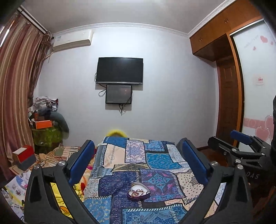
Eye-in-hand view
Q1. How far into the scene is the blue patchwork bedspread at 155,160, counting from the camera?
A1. 2.6 feet.

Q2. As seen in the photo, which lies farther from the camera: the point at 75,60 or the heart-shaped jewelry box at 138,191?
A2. The point at 75,60.

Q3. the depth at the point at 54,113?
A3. 4.1 feet.

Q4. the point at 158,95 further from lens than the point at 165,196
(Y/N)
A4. Y.

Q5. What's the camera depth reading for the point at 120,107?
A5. 5.4 feet.

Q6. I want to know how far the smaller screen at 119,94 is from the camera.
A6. 5.1 feet.

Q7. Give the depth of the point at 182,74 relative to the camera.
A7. 5.8 feet.

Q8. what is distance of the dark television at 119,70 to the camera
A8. 5.0 feet.

